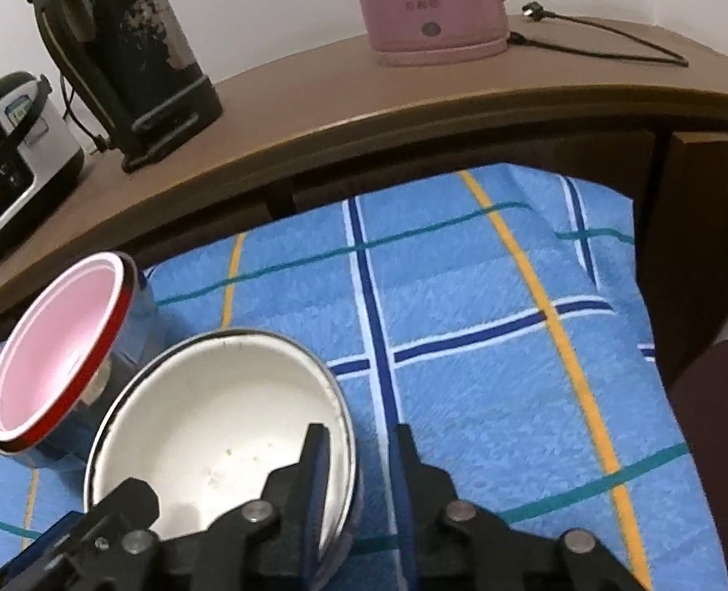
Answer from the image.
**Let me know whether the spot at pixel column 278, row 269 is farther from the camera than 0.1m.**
yes

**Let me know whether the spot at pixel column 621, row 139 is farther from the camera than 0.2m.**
yes

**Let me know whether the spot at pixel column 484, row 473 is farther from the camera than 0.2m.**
no

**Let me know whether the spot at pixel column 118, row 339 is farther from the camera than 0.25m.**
no

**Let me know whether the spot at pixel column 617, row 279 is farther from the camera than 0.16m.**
yes

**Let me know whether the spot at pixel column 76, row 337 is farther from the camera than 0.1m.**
yes

